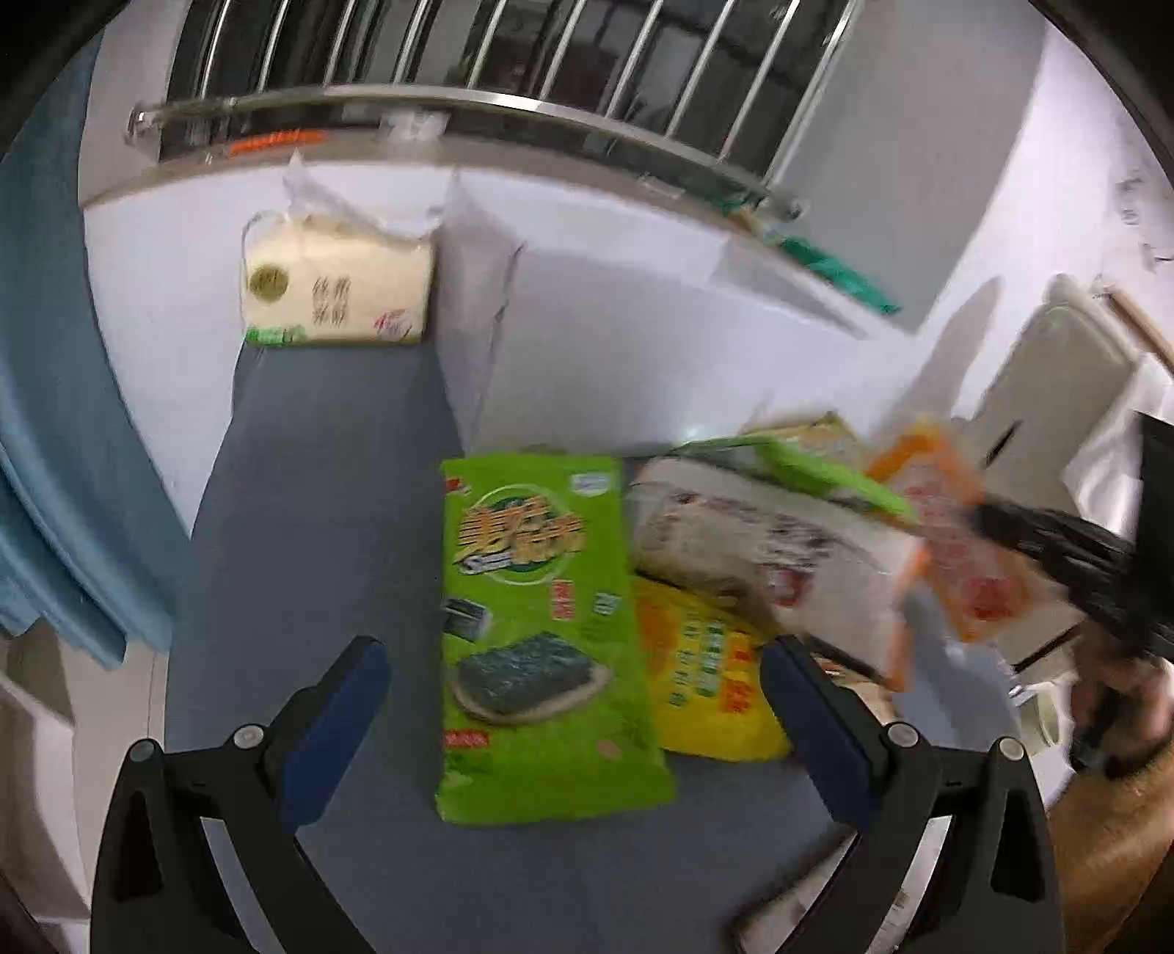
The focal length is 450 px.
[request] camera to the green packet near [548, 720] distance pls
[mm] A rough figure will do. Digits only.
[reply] 132
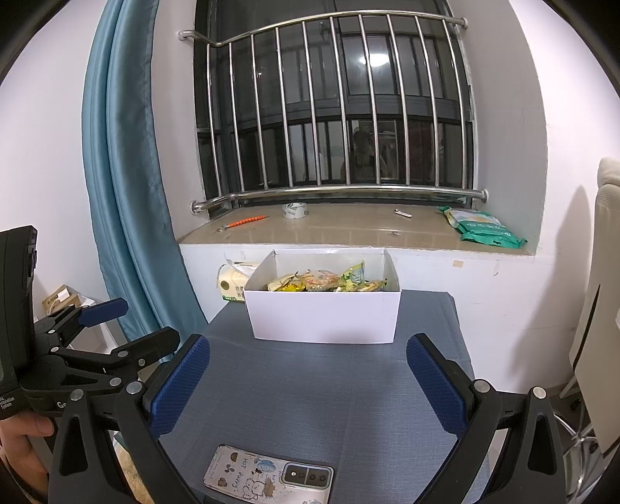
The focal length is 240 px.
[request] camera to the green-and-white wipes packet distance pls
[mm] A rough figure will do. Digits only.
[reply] 570
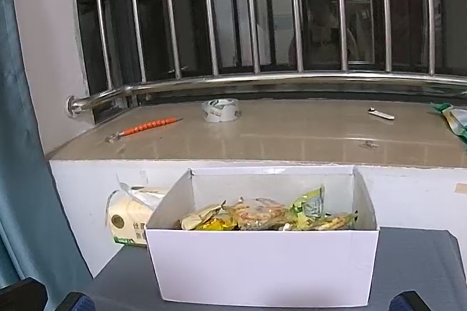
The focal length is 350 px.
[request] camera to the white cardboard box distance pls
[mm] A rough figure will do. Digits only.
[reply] 432
